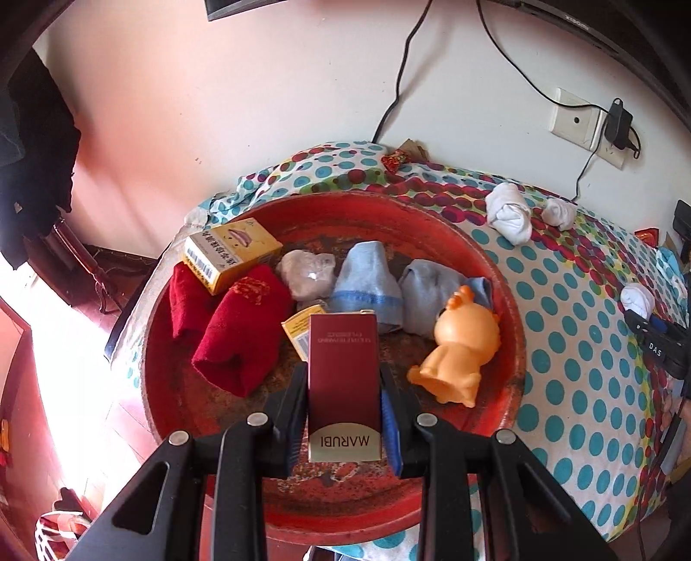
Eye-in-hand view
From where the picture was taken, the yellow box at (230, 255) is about 0.206 m away.
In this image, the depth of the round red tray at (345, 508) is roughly 0.137 m.
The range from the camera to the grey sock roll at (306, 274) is 0.212 m.
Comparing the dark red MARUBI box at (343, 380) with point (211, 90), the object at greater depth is point (211, 90).
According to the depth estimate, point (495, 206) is 0.269 m from the camera.
